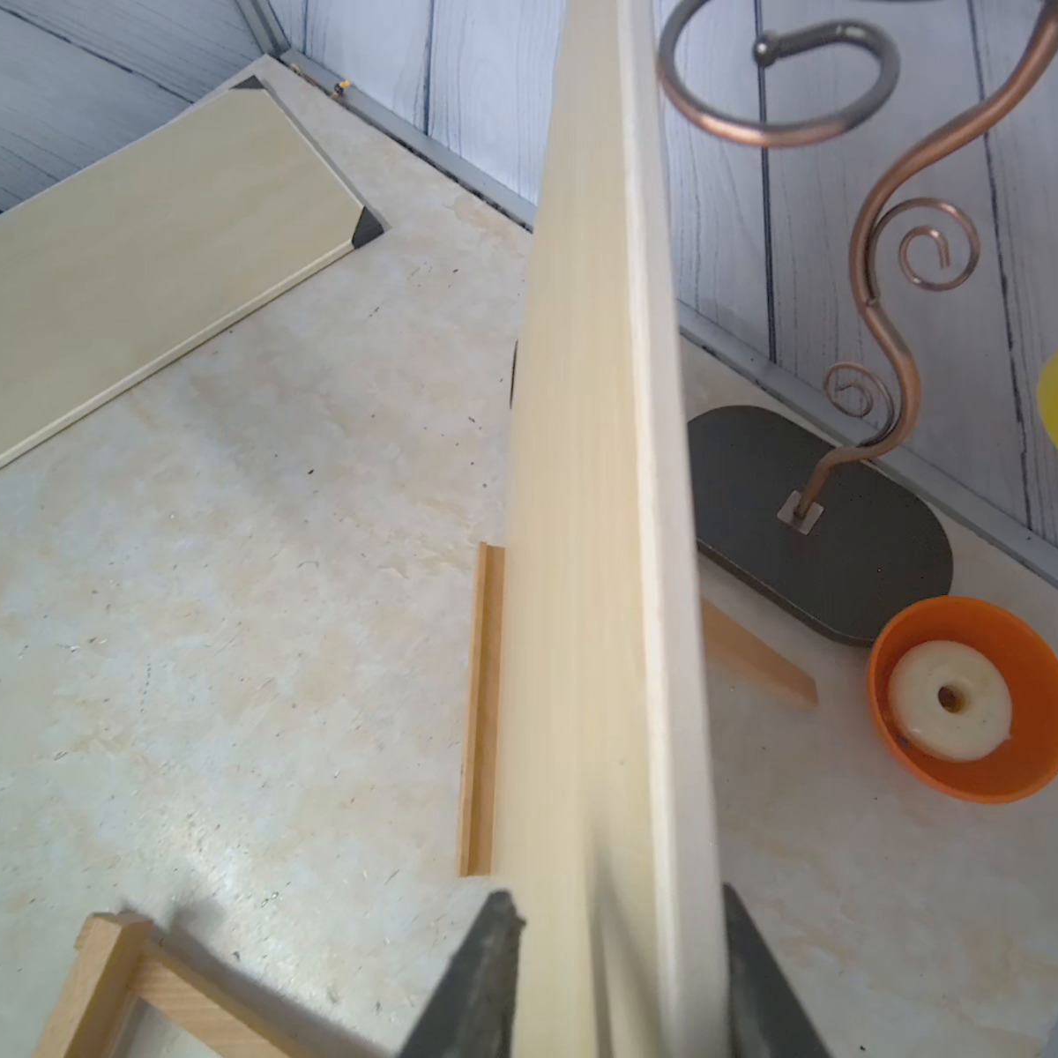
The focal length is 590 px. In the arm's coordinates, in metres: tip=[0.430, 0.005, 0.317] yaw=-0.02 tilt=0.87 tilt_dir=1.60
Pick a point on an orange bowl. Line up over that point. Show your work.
Orange bowl: at (1039, 732)
Going straight down, the gripper lands at: (646, 849)
Offset right in the picture ≈ 0.229 m
Offset up in the picture ≈ 0.060 m
Picture right, in the arm's axes = (cos(yaw), sin(yaw)) = (cos(-0.02), sin(-0.02)) = (1.000, -0.020)
Picture up, in the arm's axes = (-sin(yaw), cos(yaw)) = (0.020, 1.000)
Move = offset right × picture right + offset up × picture up = 0.229 × (1.000, -0.020) + 0.060 × (0.020, 1.000) = (0.230, 0.055) m
Goal = tip + move = (0.430, 0.005) + (0.230, 0.055) = (0.660, 0.060) m
Distance to move = √(0.230² + 0.055²) = 0.236 m
Lined up to begin with (within 0.02 m)? 0.236 ≥ 0.02, so no
